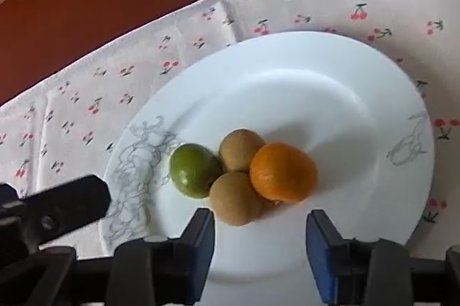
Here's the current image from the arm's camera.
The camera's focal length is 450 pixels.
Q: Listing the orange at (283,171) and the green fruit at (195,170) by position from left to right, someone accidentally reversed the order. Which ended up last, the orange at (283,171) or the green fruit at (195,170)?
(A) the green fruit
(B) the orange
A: A
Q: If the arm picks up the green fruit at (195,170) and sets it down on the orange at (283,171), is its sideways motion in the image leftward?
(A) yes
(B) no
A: B
